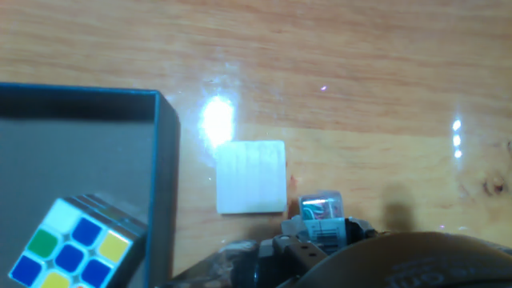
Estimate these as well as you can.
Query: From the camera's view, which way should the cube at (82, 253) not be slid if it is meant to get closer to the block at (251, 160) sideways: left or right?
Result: Left.
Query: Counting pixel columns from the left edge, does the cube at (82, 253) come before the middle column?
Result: Yes.
